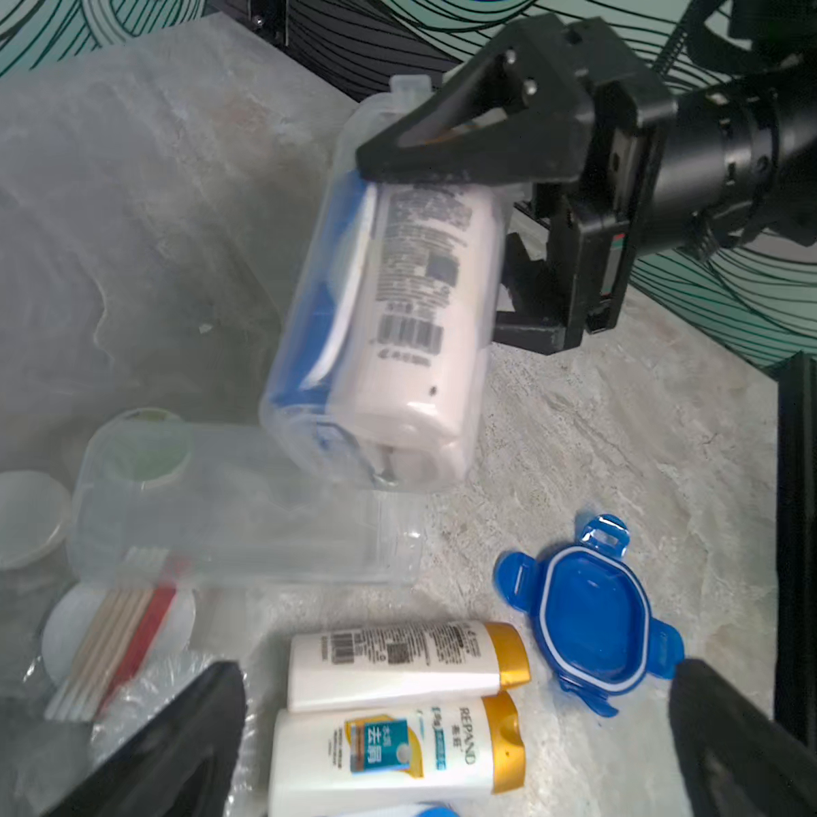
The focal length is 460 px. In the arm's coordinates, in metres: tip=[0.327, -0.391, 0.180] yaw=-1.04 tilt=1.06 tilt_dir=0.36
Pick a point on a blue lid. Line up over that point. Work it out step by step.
Blue lid: at (602, 639)
Spot straight below the gripper: (363, 707)
Gap right in the image ≈ 0.149 m
Gap up in the image ≈ 0.036 m
Image right, in the arm's axes = (cos(yaw), sin(yaw)) = (cos(-1.04), sin(-1.04)) = (0.506, -0.862)
Image up, in the arm's axes = (-sin(yaw), cos(yaw)) = (0.862, 0.506)
Move = gap right × image right + gap up × image up = 0.149 × (0.506, -0.862) + 0.036 × (0.862, 0.506) = (0.106, -0.110) m
Target = tip + move = (0.327, -0.391) + (0.106, -0.110) = (0.433, -0.501) m
Distance to move = √(0.106² + (-0.110)²) = 0.153 m
Lined up before moving (within 0.02 m)? 0.153 ≥ 0.02, so no
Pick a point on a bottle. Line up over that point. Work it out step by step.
Bottle: at (416, 662)
Spot straight below the gripper: (363, 707)
Gap right in the image ≈ 0.023 m
Gap up in the image ≈ 0.018 m
Image right, in the arm's axes = (cos(yaw), sin(yaw)) = (cos(-1.04), sin(-1.04)) = (0.506, -0.862)
Image up, in the arm's axes = (-sin(yaw), cos(yaw)) = (0.862, 0.506)
Move = gap right × image right + gap up × image up = 0.023 × (0.506, -0.862) + 0.018 × (0.862, 0.506) = (0.027, -0.011) m
Target = tip + move = (0.327, -0.391) + (0.027, -0.011) = (0.354, -0.402) m
Distance to move = √(0.027² + (-0.011)²) = 0.029 m
Lined up before moving (within 0.02 m)? 0.029 ≥ 0.02, so no
